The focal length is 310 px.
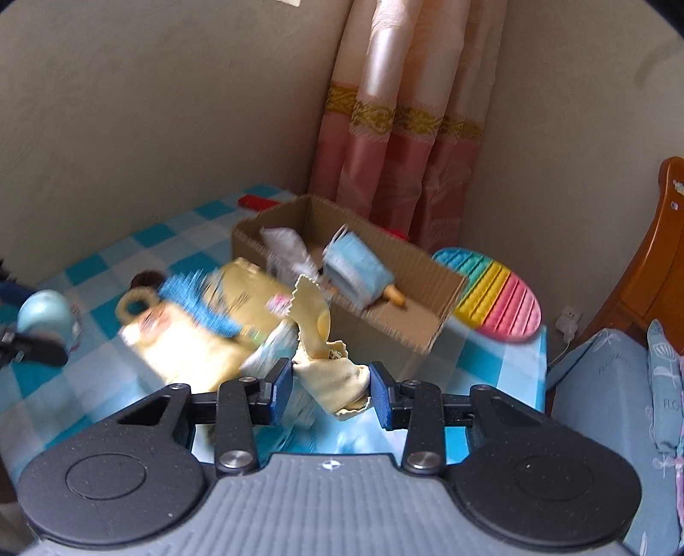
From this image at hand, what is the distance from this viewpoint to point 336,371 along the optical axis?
13.5cm

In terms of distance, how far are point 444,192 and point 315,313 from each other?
2.936ft

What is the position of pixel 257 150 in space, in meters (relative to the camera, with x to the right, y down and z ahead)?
(-0.131, -0.259, 0.526)

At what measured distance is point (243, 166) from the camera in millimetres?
518

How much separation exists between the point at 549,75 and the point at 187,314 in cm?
115.4

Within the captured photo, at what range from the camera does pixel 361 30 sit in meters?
0.465

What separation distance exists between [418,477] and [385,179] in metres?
0.631

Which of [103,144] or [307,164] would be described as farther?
[307,164]

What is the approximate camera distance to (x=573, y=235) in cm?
84.0

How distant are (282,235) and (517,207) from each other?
3.080ft

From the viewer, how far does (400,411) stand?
0.305ft

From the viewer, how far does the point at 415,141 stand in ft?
1.828

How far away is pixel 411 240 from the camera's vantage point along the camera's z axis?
800mm

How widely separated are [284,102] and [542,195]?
86.4cm

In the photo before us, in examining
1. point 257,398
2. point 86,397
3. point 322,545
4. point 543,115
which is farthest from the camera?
point 543,115

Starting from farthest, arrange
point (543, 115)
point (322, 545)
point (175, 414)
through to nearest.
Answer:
point (543, 115) → point (175, 414) → point (322, 545)

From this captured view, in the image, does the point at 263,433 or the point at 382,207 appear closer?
the point at 263,433

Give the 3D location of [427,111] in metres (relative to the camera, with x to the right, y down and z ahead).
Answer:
(0.185, -0.345, 0.515)

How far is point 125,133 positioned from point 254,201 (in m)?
0.242

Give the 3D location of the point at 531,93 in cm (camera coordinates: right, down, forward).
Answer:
(64.4, -64.0, 71.5)

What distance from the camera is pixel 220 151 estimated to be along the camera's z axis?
0.457m

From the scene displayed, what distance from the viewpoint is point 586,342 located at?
2.475 feet

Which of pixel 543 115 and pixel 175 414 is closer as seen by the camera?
pixel 175 414
